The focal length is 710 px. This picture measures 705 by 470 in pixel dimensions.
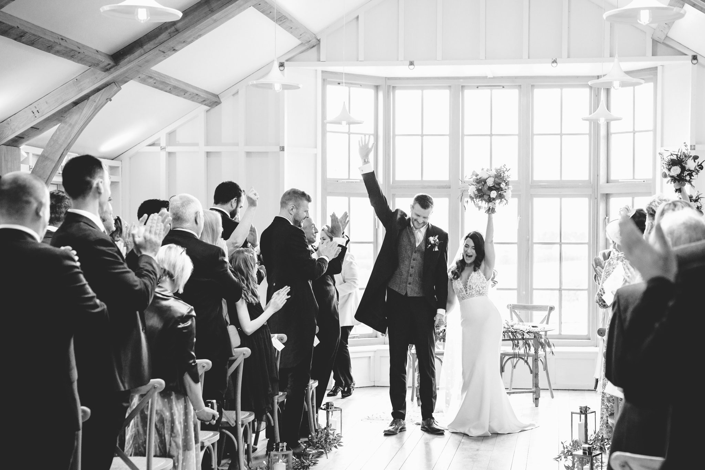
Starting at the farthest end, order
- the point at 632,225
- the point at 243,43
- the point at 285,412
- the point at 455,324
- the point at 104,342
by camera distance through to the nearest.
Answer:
the point at 243,43, the point at 455,324, the point at 285,412, the point at 104,342, the point at 632,225

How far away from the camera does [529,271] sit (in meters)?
8.33

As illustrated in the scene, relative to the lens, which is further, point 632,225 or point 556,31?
point 556,31

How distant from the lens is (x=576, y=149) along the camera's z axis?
835cm

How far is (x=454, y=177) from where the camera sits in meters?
8.39

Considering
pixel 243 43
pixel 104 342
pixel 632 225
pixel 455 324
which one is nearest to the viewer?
pixel 632 225

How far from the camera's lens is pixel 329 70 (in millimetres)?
8133

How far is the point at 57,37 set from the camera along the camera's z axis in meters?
5.45

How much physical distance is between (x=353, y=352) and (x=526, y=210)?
2.64 meters

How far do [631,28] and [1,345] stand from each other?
7.36 meters

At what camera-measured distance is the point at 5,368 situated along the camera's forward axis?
216 centimetres

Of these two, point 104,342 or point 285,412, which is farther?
point 285,412

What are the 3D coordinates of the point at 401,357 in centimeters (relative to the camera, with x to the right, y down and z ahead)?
(39, 99, 570)

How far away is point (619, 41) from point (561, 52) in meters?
0.62

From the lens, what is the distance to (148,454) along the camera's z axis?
2.76m

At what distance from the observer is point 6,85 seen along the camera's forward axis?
5.54 m

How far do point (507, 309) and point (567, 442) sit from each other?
2.95m

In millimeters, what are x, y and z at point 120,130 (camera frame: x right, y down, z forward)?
(-2480, -1118, 7570)

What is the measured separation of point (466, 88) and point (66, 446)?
7066 mm

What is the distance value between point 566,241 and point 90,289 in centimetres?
688

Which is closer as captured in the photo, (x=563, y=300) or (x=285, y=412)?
(x=285, y=412)

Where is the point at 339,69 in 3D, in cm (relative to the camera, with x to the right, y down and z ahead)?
(-15, -189, 807)

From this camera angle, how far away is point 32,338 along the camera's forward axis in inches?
85.8
